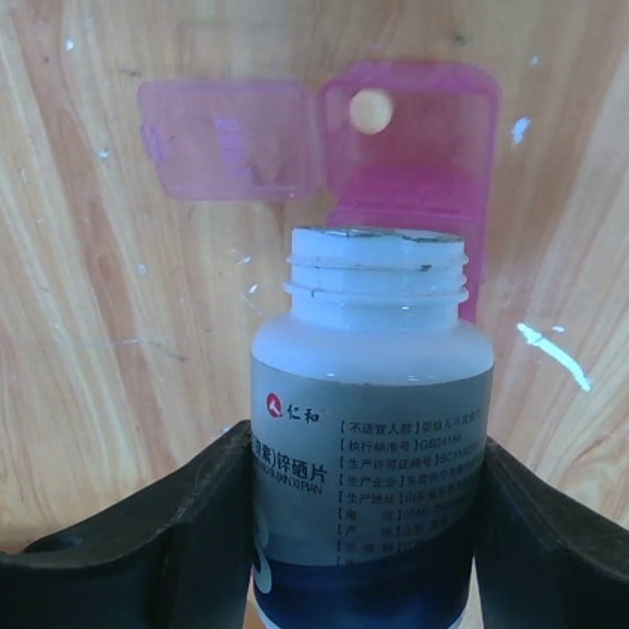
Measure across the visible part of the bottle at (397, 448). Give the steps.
Physical size ~ 4.5 cm
Endpoints: (253, 441), (482, 453)
Size in the image = sqrt((482 - 253)**2 + (453 - 441)**2) = 229 px
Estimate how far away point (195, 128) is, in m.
0.134
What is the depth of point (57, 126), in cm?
17.0
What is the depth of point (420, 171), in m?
0.145
